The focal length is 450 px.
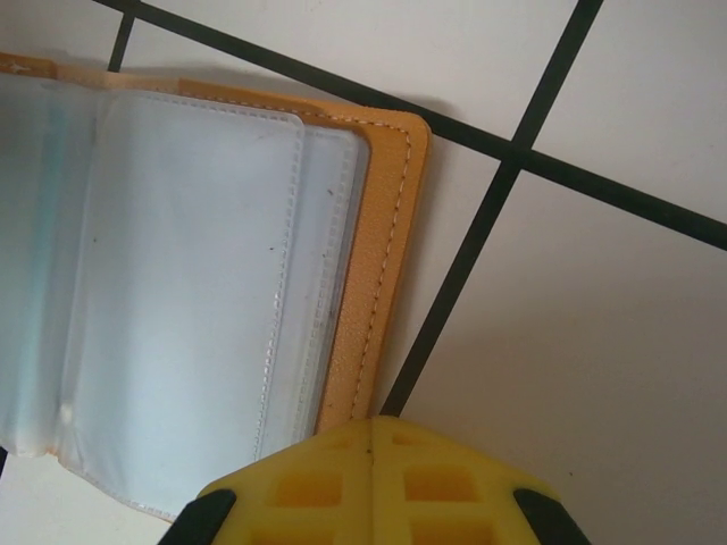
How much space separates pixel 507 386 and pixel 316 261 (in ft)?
0.14

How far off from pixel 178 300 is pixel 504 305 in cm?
6.9

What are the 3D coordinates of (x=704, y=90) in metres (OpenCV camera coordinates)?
(0.056, -0.031, 0.073)

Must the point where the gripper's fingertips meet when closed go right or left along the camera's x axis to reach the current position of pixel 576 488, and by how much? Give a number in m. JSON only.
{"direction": "right", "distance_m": 0.038}

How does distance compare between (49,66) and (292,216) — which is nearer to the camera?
(292,216)

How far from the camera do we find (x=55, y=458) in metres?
0.13

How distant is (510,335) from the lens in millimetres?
85

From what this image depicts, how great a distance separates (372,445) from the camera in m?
0.08

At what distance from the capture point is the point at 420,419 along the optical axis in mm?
92

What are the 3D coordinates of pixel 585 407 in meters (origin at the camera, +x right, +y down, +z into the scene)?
(0.041, 0.024, 0.082)

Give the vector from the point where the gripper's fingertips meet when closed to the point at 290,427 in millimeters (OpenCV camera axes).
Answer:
(-18, -2, 2)

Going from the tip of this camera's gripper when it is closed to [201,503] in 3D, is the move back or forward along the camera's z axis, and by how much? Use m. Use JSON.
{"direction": "back", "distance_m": 0.032}

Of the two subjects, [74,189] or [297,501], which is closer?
[297,501]

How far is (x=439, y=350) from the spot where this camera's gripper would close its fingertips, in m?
0.02

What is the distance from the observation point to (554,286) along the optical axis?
82 millimetres

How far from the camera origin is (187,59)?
0.344ft

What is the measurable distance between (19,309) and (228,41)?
8.6 cm

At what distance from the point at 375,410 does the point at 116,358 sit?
64mm

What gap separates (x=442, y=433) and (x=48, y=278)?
0.333 ft

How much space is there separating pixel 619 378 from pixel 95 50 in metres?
0.14

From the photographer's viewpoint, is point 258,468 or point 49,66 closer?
point 258,468

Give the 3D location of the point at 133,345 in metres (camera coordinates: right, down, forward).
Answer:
(-0.054, 0.016, 0.105)

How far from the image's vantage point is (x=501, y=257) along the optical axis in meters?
0.09

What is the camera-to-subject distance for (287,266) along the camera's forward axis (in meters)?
0.09

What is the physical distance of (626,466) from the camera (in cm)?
8.0
